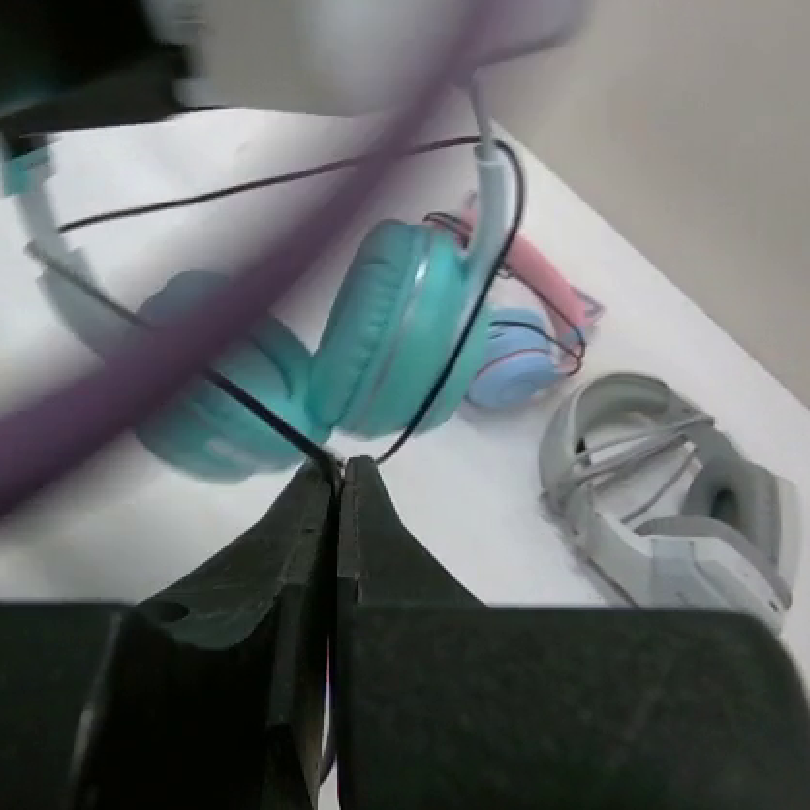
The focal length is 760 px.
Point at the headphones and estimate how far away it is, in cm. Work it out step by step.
Position in the image: (729, 553)
Endpoints: (556, 414), (788, 607)
Span in pixels = √((788 - 556)² + (607 - 414)²) = 302 px
Real span ≈ 21.1 cm
Distance from the camera = focal length · real span / span in pixels = 760 · 21.1 / 302 = 53.1 cm
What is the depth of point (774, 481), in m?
0.58
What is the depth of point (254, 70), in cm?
12.7
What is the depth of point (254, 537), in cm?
9.7
